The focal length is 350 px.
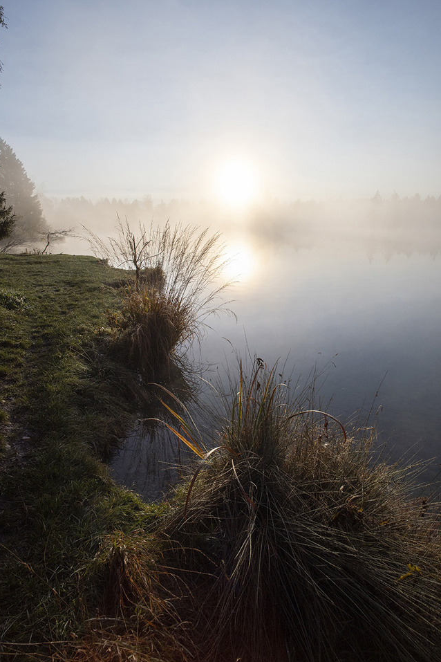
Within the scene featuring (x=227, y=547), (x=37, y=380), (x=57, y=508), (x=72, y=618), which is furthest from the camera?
(x=37, y=380)

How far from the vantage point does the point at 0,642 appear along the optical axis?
4.04 feet

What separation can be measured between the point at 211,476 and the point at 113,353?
2.86m

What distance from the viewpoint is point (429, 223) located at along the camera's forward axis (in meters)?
56.1

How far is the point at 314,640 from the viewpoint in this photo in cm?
140

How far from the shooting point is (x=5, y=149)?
144 ft

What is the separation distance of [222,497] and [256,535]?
0.30 metres

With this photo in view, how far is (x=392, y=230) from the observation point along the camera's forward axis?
151ft

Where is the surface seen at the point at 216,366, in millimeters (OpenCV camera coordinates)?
(-58, 528, 5199)

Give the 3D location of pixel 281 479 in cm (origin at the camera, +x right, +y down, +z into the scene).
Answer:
(33, 79, 185)

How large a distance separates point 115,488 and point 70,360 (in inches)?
77.8

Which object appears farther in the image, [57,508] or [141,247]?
[141,247]

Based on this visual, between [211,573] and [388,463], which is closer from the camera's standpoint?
[211,573]

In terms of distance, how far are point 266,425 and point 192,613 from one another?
943 millimetres

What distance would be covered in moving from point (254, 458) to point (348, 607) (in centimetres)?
75

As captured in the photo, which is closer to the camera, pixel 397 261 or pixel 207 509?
pixel 207 509

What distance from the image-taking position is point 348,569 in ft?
4.90

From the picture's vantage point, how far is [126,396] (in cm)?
397

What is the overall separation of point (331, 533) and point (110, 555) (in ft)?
3.54

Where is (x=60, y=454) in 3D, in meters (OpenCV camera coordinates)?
(-1.21, 0.93, 2.61)

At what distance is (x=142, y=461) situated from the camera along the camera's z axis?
311 cm

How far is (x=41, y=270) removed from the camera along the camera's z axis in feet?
30.3

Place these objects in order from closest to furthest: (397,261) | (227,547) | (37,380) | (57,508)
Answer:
(227,547)
(57,508)
(37,380)
(397,261)
